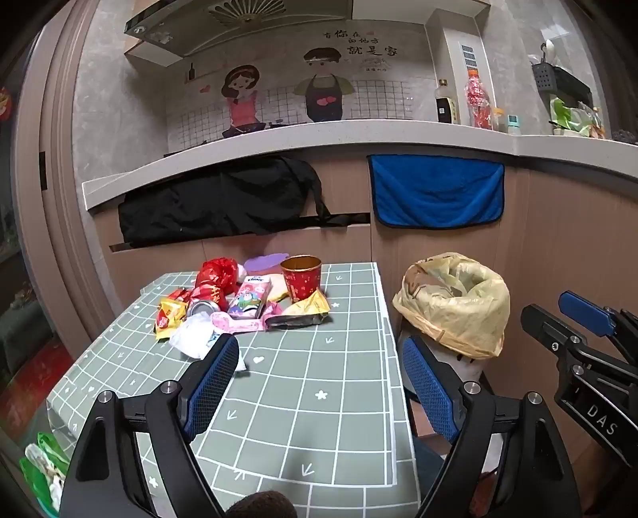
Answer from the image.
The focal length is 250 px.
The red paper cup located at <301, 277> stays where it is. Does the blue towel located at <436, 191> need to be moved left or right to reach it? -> Left.
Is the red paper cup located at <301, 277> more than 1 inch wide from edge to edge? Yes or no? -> Yes.
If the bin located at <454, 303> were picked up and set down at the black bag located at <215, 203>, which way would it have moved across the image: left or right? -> Left.
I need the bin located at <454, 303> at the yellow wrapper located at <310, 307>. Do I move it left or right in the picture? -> Left.
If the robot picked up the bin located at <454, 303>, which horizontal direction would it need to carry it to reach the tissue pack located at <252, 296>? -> Left.
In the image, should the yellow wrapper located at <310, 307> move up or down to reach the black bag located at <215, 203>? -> Up.
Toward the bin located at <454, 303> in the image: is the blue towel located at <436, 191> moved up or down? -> Down.
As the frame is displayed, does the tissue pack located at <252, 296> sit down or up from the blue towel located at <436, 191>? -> Down.
